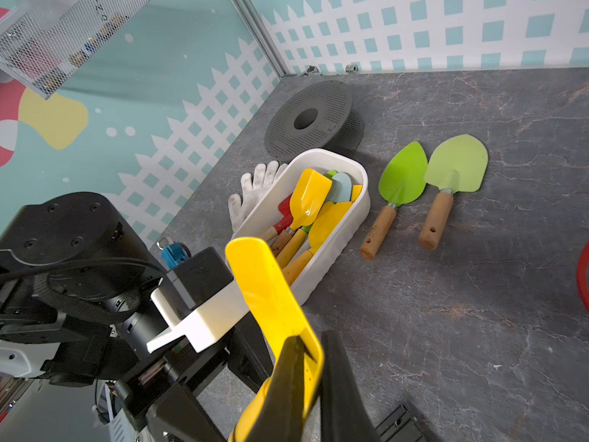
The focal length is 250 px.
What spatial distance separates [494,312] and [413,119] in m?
0.321

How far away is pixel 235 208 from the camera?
1.887 feet

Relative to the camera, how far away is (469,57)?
0.441 metres

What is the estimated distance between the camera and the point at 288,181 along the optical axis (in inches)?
18.00

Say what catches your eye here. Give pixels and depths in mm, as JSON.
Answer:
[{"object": "storage box", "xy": [344, 230], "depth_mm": 353}]

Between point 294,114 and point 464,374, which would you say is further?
point 294,114

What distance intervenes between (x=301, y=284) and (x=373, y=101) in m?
0.400

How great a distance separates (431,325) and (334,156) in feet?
0.844

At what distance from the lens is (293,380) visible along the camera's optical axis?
7.4 cm

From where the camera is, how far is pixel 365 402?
28.0cm

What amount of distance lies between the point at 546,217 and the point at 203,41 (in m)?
0.810

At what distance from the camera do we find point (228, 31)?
70.4 cm

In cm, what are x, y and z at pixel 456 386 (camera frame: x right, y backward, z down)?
(16.5, -24.6, 15.7)

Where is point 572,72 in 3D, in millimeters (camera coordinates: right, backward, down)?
(402, -324, -200)

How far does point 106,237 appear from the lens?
0.187 meters

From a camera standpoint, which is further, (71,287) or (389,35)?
(389,35)

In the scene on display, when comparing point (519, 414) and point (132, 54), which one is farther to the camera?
point (132, 54)

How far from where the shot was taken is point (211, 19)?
0.671m
